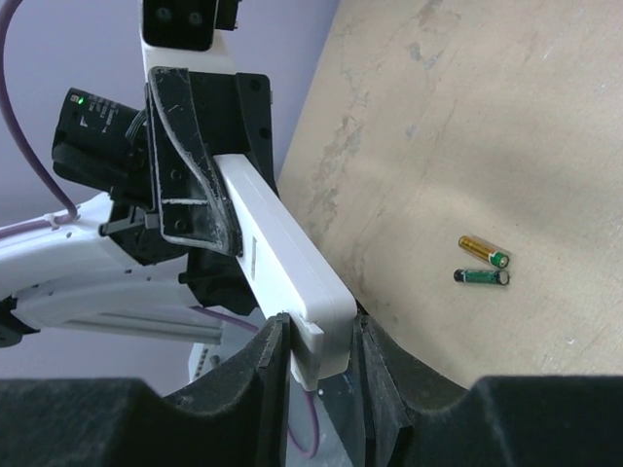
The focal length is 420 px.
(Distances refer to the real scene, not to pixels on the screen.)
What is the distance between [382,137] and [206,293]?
258 millimetres

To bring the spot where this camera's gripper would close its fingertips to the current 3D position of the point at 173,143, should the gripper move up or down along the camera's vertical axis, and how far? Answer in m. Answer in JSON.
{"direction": "up", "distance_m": 0.077}

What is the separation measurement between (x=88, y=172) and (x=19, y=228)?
149mm

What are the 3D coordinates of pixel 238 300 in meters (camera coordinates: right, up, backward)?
(-0.080, -0.074, -0.470)

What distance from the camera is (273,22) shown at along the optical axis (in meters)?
0.677

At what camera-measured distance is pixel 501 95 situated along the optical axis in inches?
12.65

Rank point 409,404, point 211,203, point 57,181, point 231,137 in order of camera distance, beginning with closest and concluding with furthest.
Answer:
point 409,404 < point 211,203 < point 231,137 < point 57,181

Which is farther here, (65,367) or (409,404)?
(65,367)

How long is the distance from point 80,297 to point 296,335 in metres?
0.409

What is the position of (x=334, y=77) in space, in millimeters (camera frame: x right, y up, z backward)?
(35, 231, -627)

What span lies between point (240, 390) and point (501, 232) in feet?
0.875

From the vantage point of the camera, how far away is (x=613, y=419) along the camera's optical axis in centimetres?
3.0

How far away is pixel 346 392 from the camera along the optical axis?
41.0 cm

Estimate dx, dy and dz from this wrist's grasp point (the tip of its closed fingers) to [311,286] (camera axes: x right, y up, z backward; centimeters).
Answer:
(-0.4, 1.1, 0.8)

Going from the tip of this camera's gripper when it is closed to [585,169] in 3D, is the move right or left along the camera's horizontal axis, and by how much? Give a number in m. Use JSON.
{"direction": "right", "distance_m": 0.162}

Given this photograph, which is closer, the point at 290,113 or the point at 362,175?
the point at 362,175

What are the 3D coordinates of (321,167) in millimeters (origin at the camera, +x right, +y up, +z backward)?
(15, 92, -596)

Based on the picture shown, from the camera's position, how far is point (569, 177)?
25.6 cm

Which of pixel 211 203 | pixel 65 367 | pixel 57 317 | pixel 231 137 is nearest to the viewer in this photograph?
pixel 211 203

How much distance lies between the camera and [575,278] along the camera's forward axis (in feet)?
0.783

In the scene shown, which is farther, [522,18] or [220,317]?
[220,317]

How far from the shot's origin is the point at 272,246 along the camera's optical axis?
15.9cm

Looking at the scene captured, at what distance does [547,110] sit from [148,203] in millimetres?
314

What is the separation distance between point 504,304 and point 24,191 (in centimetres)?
68.4

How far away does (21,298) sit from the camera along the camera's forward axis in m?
0.458

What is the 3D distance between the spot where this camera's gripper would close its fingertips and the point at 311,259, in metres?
0.020

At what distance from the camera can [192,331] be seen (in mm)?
805
